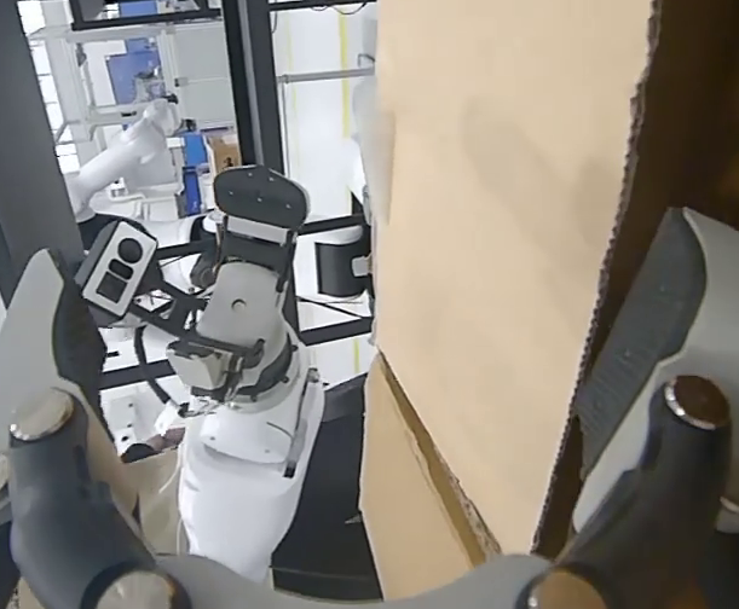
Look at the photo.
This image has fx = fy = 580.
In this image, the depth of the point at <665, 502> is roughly 0.066 m.
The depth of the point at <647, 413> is 0.074 m.
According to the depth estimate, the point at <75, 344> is 0.105 m from the camera.
